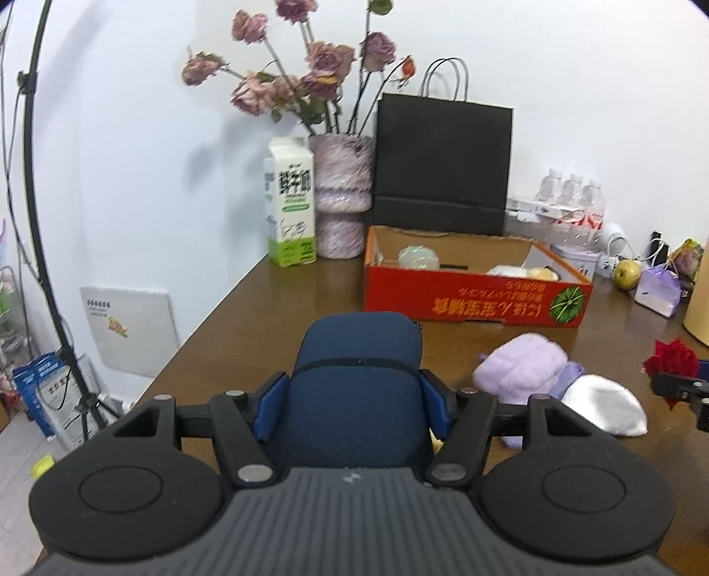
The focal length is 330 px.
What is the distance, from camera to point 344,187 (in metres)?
0.573

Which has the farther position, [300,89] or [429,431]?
[300,89]

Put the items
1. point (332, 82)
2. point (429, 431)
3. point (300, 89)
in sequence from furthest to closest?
point (300, 89), point (332, 82), point (429, 431)

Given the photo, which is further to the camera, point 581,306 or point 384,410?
point 581,306

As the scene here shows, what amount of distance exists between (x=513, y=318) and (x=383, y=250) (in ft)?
0.934

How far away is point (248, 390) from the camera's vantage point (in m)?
0.291

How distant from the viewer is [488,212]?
1.887ft

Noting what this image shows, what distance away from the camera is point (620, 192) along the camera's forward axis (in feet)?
2.020

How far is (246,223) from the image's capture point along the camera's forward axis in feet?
2.442

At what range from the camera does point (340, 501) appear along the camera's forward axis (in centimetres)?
5.2

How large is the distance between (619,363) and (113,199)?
116.8 centimetres

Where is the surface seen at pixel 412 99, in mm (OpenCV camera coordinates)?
(109, -356, 519)

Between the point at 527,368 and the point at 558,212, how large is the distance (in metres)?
0.436

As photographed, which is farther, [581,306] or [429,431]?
[581,306]

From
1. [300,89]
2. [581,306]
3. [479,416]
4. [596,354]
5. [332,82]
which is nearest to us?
[479,416]

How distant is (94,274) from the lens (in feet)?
2.746

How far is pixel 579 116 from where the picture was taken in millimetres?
561

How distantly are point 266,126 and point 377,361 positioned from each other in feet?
2.233

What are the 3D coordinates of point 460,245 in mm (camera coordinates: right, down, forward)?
(203, -95, 597)

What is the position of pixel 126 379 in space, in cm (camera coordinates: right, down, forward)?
(-84.7, 31.3, 100.3)

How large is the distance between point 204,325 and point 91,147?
0.799 metres

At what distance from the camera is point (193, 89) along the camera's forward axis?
0.613 m

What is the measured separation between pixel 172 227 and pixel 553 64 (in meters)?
1.030
